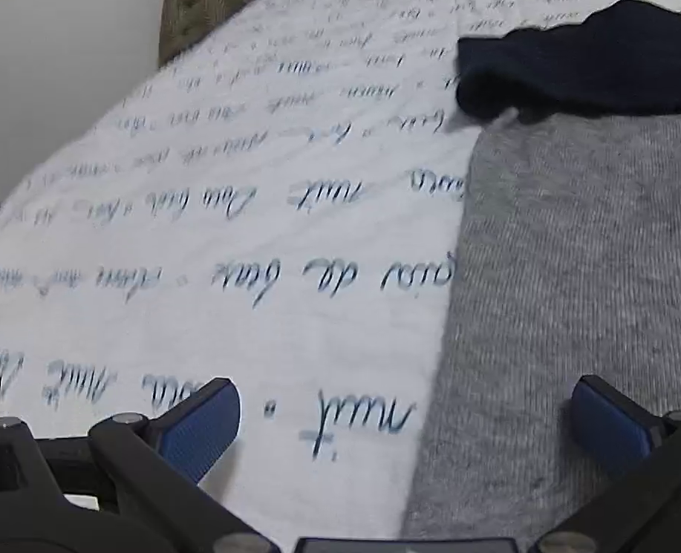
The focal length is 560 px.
How far back is the spot at pixel 127,277 relative to the spot at pixel 235,526, as seen by the camera (inches)? -> 8.0
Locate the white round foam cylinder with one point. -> not in the image
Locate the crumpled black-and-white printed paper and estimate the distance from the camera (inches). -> no crumpled black-and-white printed paper visible
Is the gap between the camera and the white sheet at 189,203 smaller than 8 in? -> nope
